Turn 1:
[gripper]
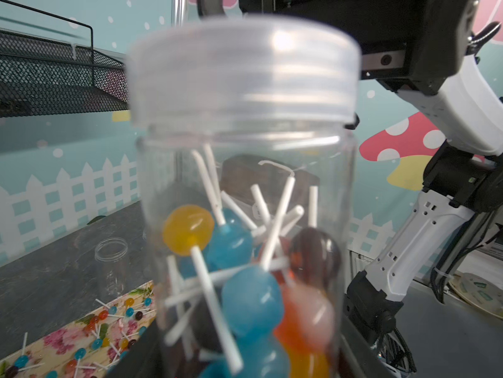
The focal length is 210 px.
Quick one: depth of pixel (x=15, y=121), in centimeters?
About 44.3 cm.

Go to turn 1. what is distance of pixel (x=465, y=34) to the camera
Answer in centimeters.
About 9.5 cm.

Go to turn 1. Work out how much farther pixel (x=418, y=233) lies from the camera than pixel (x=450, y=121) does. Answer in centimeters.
About 11.0 cm.

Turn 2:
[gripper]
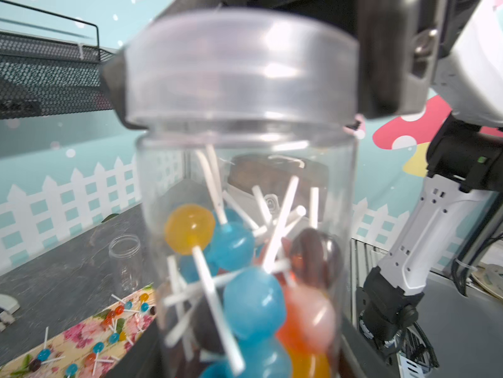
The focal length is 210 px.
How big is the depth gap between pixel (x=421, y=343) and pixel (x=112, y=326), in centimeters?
About 6.6 cm.

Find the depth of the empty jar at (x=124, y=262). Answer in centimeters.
About 41.4 cm.

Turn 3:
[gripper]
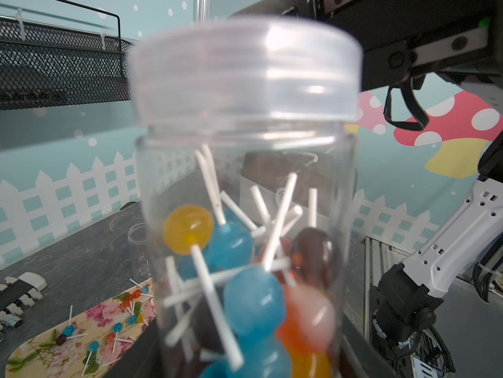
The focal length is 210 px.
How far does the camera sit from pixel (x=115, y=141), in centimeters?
About 61.7 cm.

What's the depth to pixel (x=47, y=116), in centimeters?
About 46.4 cm.

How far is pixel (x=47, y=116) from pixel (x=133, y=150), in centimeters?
About 22.8 cm.

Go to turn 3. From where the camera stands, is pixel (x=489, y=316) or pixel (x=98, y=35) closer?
Pixel (x=98, y=35).

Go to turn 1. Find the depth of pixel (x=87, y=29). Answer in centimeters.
About 48.0 cm.

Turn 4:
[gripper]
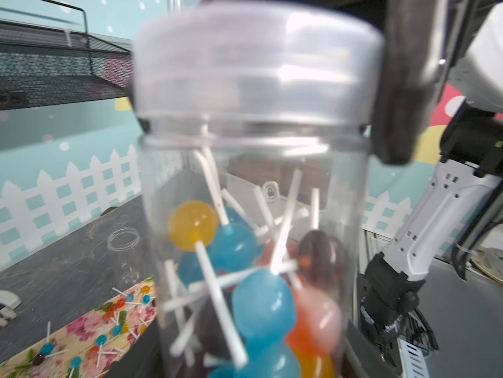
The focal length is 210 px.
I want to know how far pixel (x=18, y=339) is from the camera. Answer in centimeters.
About 35.4 cm.

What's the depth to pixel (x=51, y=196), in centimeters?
About 53.1 cm.

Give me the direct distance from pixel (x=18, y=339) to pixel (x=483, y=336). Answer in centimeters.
About 90.3 cm.

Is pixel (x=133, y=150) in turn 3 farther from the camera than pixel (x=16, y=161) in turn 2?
Yes.

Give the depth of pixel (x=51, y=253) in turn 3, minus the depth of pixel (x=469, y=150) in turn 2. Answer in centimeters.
21.3 cm.

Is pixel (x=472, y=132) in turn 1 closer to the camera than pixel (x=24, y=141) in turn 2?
Yes.

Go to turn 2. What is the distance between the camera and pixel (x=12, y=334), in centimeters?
About 36.2 cm.

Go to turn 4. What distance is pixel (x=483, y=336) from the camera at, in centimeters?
About 47.1 cm.

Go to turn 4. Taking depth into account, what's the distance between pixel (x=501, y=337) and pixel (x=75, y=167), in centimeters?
About 108.9 cm.

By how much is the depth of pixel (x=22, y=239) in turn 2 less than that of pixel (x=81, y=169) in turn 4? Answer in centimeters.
8.4 cm.

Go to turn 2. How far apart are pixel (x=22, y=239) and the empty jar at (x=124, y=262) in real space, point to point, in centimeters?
About 30.6 cm.

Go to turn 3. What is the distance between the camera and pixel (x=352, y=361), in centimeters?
About 6.5 cm.

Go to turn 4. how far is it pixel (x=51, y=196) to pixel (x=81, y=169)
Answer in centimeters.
About 9.1 cm.

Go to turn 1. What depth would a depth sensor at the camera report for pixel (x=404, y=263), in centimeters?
About 36.7 cm.

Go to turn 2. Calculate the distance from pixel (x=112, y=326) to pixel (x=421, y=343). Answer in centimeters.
About 62.2 cm.

